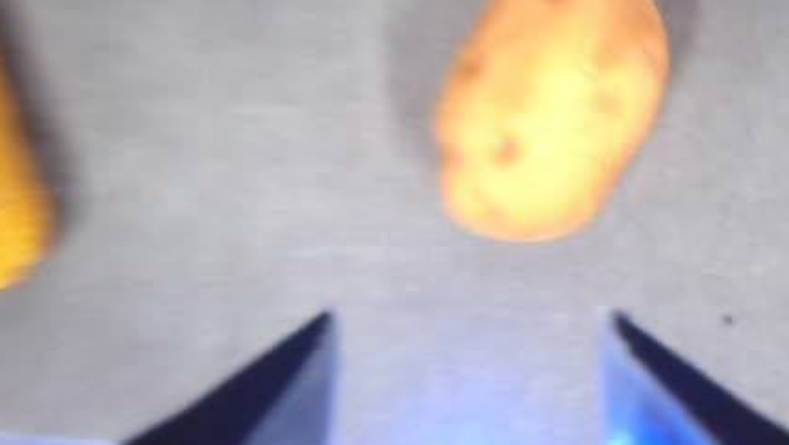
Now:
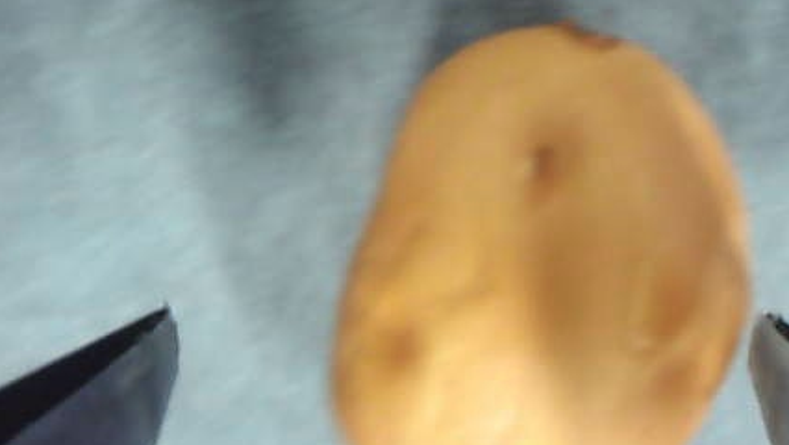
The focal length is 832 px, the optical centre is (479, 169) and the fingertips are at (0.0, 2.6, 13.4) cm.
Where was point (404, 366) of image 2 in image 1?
[473, 76]
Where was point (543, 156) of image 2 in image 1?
out of view
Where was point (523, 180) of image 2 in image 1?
out of view
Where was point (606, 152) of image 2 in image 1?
out of view
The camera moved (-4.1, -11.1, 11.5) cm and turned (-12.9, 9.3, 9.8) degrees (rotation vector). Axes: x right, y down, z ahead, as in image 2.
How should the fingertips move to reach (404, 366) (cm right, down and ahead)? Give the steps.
In image 1: (473, 76)
Lens distortion: small
With the camera's turn undone = (473, 76) rotated by (12.9, -9.3, -9.8) degrees = (299, -110)
Shift in y = -110 - 366 = -476 px
Pixels from centre = -110 - 169 = -279 px
Depth = (focal length * move down - pixels from centre * move ahead) / shift = (832 * (-11.1) - (-279) * 11.5) / (-476) = (-9235.2 - (-3208.5)) / (-476) = -6026.7 / (-476) = 12.7 cm
Right of the camera = (x - centre x) * depth / focal length = (404 - 479) * 12.7 / 832 = -1.1 cm
Down from the camera = (y - centre y) * depth / focal length = (366 - 169) * 12.7 / 832 = 3.0 cm
Offset = (right, down, depth) - fingertips = (-1.1, 3.0, 12.7) - (0.0, 2.6, 13.4) = (-1.1, 0.4, -0.7) cm
Would closing now pinch that exact spot? yes
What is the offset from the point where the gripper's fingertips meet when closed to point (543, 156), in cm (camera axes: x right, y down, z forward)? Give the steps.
In image 1: out of view, so can't triangulate
Estimated depth ~ 12.2 cm
Right of the camera = (x - centre x) * depth / focal length = (543 - 479) * 12.2 / 832 = 0.9 cm
Down from the camera = (y - centre y) * depth / focal length = (156 - 169) * 12.2 / 832 = -0.2 cm
Offset = (right, down, depth) - fingertips = (0.9, -0.2, 12.2) - (0.0, 2.6, 13.4) = (0.9, -2.8, -1.2) cm
Would closing now pinch that exact spot? no
